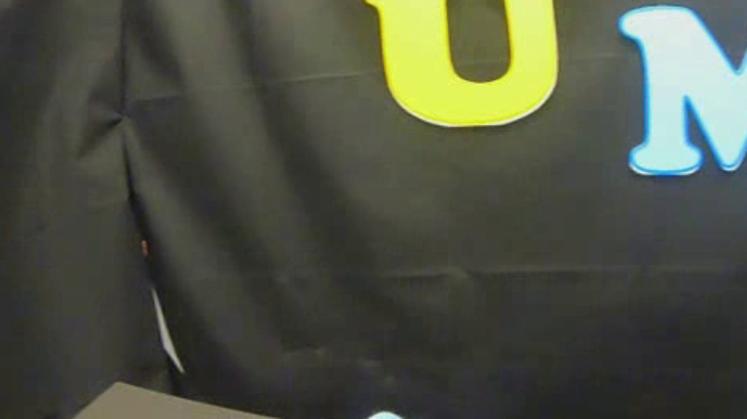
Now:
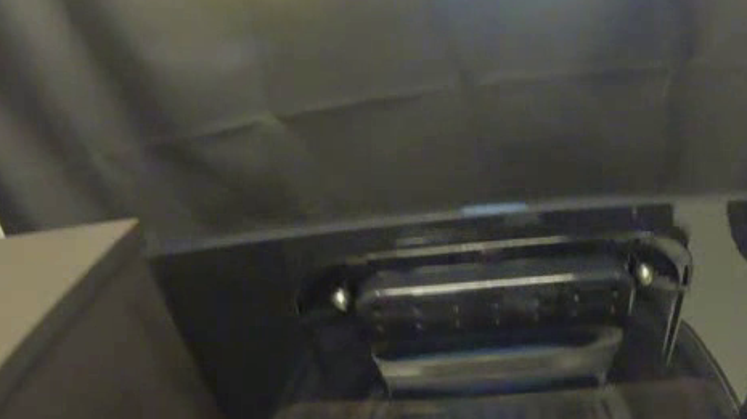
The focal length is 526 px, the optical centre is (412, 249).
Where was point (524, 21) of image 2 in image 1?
[702, 219]
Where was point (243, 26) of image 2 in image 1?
[449, 180]
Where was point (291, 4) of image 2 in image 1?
[499, 167]
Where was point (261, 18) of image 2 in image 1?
[468, 176]
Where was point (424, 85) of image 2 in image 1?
[608, 263]
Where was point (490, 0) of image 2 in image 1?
[678, 195]
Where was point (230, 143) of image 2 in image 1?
[418, 285]
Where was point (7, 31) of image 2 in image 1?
[197, 130]
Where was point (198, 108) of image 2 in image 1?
[393, 248]
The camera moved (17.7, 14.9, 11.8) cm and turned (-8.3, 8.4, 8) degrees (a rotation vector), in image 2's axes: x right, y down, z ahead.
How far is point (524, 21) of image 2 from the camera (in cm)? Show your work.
Same point in image 1: (702, 219)
Lens distortion: too large to triangulate
Depth by eye: about 68.4 cm
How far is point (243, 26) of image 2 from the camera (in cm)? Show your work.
Same point in image 1: (449, 180)
Lens distortion: too large to triangulate
Depth by eye: about 74.3 cm
